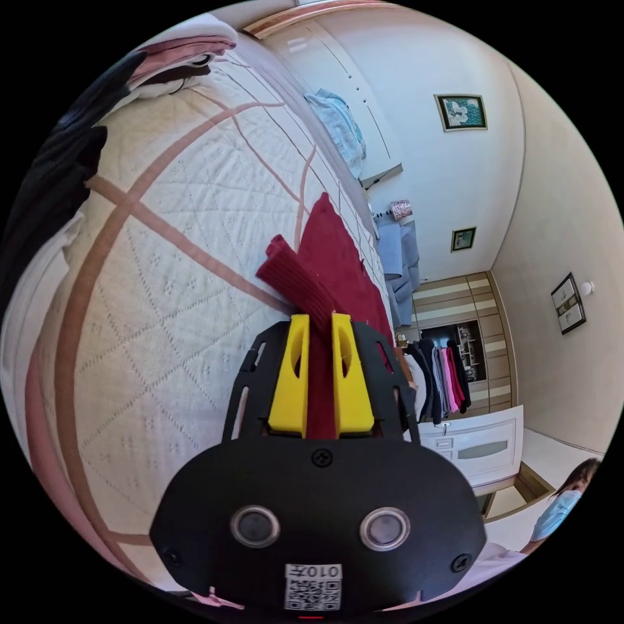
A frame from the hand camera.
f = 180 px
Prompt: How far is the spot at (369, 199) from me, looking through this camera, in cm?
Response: about 215.3 centimetres

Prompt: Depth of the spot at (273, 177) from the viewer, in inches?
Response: about 9.2 inches

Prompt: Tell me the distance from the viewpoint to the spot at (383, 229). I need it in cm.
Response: about 237.7 centimetres

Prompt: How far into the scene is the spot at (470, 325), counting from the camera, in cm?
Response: about 357.6 centimetres

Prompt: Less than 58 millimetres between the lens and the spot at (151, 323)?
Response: no

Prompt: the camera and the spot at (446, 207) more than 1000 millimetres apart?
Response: yes

